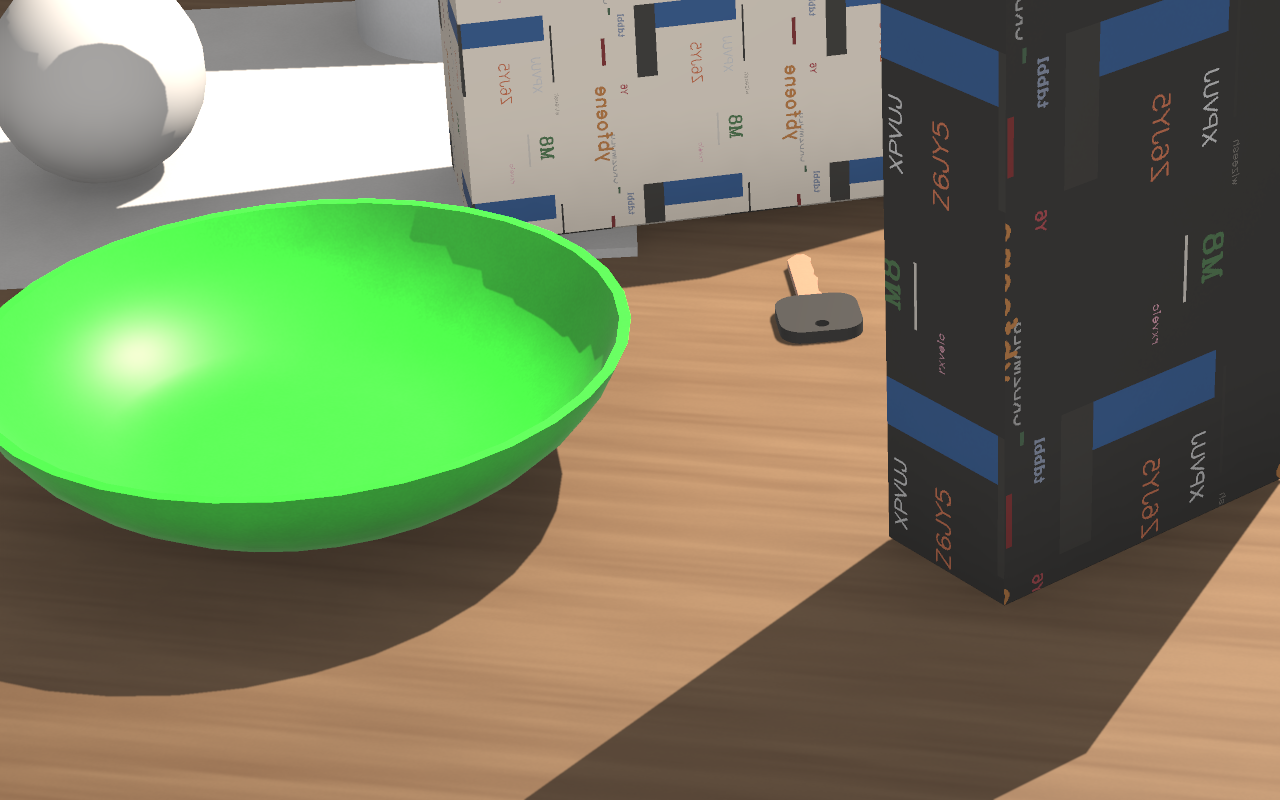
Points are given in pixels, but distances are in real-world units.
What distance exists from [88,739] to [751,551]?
167 millimetres

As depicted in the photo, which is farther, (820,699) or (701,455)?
(701,455)

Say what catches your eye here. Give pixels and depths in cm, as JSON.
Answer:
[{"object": "ball", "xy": [99, 84], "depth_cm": 94.3}]

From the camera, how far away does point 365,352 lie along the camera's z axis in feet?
2.835

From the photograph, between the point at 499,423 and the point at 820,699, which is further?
the point at 499,423

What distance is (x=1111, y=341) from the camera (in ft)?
2.409

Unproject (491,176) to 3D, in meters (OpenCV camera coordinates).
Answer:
(-0.043, -0.065, 0.921)

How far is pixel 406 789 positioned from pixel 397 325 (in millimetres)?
204

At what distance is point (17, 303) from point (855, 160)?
0.836 ft

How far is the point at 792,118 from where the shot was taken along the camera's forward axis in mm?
929

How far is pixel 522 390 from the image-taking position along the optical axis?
83.3 centimetres

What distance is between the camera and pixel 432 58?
1060 millimetres

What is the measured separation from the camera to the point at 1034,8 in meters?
0.680

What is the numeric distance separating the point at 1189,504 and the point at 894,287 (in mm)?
96

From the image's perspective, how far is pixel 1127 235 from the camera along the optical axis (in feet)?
2.376

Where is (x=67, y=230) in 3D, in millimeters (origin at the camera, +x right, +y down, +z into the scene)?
(-172, -51, 955)

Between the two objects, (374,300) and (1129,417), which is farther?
(374,300)

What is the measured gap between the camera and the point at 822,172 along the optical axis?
0.939 metres
